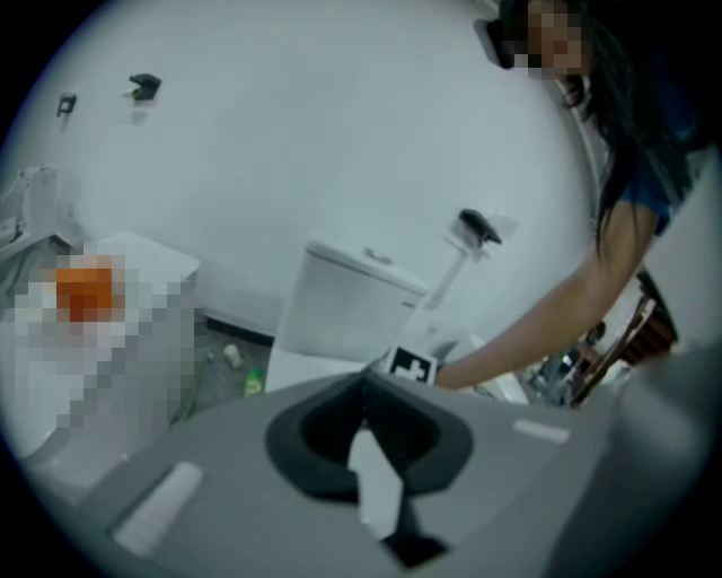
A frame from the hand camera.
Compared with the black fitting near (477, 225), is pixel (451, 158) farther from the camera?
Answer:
no
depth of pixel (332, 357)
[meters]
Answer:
approximately 0.490 m
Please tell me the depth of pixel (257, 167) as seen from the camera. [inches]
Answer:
approximately 18.9 in
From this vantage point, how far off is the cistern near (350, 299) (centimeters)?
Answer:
approximately 40.8 cm
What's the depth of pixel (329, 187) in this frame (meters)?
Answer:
approximately 0.578 m
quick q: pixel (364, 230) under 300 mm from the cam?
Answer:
no
